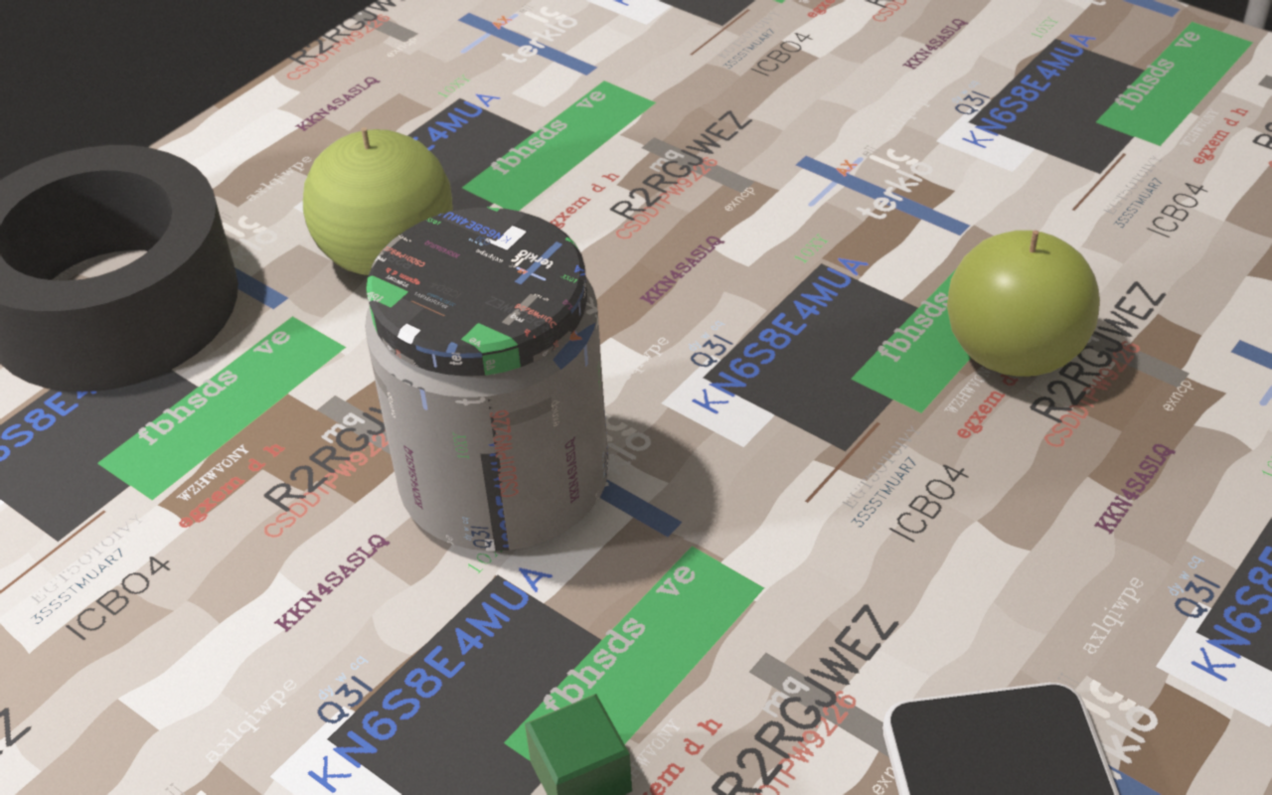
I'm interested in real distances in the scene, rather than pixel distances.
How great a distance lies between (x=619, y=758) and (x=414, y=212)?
0.285 meters

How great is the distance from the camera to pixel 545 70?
2.865ft

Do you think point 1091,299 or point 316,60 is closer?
point 1091,299

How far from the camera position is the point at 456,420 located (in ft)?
1.914

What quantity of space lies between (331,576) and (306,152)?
0.278m

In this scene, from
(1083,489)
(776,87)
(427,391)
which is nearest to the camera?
(427,391)

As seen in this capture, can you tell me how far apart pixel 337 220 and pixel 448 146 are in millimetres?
125

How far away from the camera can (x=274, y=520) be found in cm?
65.8

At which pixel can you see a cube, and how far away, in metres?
(579,751), 0.546 metres

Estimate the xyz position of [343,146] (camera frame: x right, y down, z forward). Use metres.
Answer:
(-0.131, -0.112, 0.730)

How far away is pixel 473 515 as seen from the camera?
0.620 m

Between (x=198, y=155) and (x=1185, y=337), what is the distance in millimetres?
488

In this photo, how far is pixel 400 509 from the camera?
0.659 metres

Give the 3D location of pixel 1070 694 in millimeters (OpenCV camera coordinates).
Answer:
(154, 105, 577)

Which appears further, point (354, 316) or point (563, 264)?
point (354, 316)

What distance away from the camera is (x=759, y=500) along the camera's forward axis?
2.152ft

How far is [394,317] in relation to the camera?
1.884 feet

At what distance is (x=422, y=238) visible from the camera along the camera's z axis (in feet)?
1.982

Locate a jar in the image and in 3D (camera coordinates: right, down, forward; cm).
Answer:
[489, 377], at (-5.2, -0.7, 57.4)
